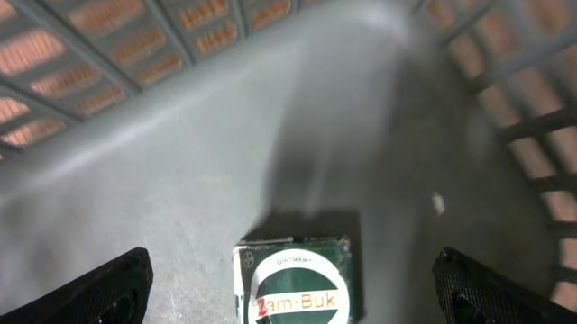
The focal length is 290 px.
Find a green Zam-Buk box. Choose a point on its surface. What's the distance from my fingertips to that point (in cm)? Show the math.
Where the fingertips would meet: pixel (287, 266), depth ≈ 9.5 cm
Green Zam-Buk box: pixel (293, 273), depth ≈ 14.7 cm
Ahead = object depth - fingertip depth = 14.7 - 9.5 = 5.2 cm
Right of the fingertips ≈ 0.2 cm
Down from the fingertips ≈ 2.2 cm
Total distance = sqrt(ahead^2 + right^2 + down^2) = sqrt(5.2^2 + 0.2^2 + 2.2^2) = 5.6 cm
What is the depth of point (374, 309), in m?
0.17
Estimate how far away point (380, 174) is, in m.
0.18
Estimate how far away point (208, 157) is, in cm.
18.1
